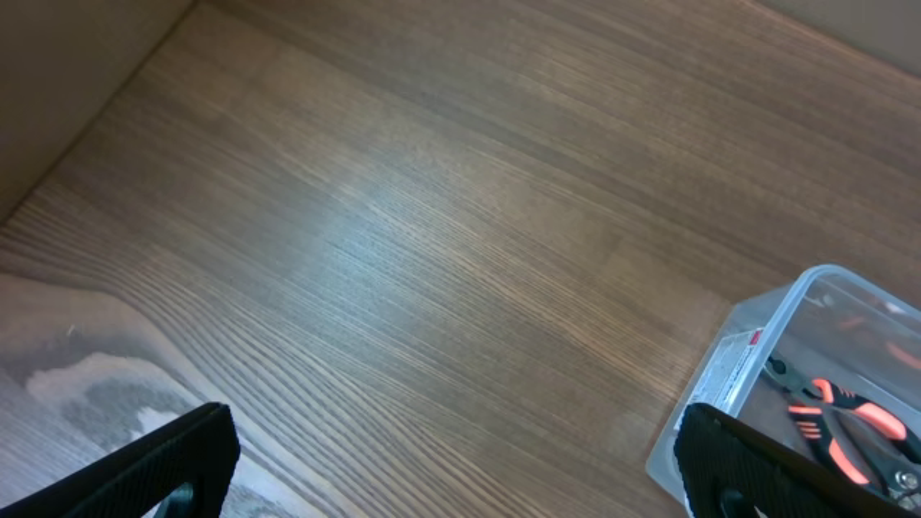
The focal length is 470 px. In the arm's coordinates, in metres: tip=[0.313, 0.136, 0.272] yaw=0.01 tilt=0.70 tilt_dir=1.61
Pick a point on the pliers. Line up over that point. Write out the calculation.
Pliers: at (820, 400)
Where the gripper would land: (467, 388)
Gap right in the picture ≈ 0.277 m
Gap up in the picture ≈ -0.008 m
Picture right, in the arm's axes = (cos(yaw), sin(yaw)) = (cos(0.01), sin(0.01)) = (1.000, 0.010)
Picture up, in the arm's axes = (-sin(yaw), cos(yaw)) = (-0.010, 1.000)
Move = gap right × picture right + gap up × picture up = 0.277 × (1.000, 0.010) + (-0.008) × (-0.010, 1.000) = (0.277, -0.005) m
Goal = tip + move = (0.313, 0.136) + (0.277, -0.005) = (0.590, 0.131) m
Length of the move = √(0.277² + (-0.005)²) = 0.277 m
Lined up already (within 0.02 m)? 0.277 ≥ 0.02, so no
